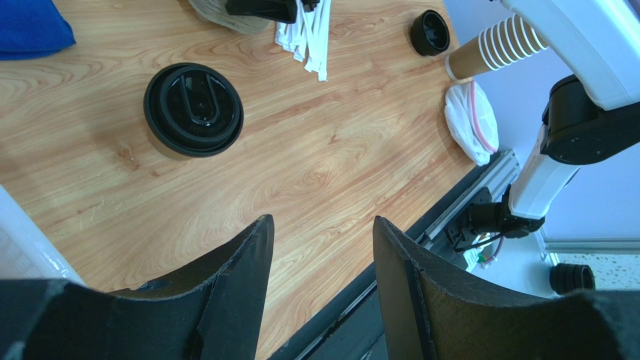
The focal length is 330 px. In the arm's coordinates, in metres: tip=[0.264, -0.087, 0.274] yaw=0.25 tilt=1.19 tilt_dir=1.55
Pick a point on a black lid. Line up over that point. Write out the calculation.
Black lid: pixel (194, 115)
Going straight down, the gripper lands at: (189, 243)
Gap right in the picture ≈ -0.030 m
Gap up in the picture ≈ 0.109 m
Picture right, in the arm's axes = (cos(yaw), sin(yaw)) = (cos(0.25), sin(0.25)) = (0.969, 0.247)
Picture up, in the arm's axes = (-sin(yaw), cos(yaw)) = (-0.247, 0.969)
Move = gap right × picture right + gap up × picture up = -0.030 × (0.969, 0.247) + 0.109 × (-0.247, 0.969) = (-0.056, 0.098) m
Target = tip + move = (0.264, -0.087) + (-0.056, 0.098) = (0.208, 0.011) m
Distance to move = √((-0.056)² + 0.098²) = 0.113 m
Lined up before the move (within 0.02 m)? 0.113 ≥ 0.02, so no
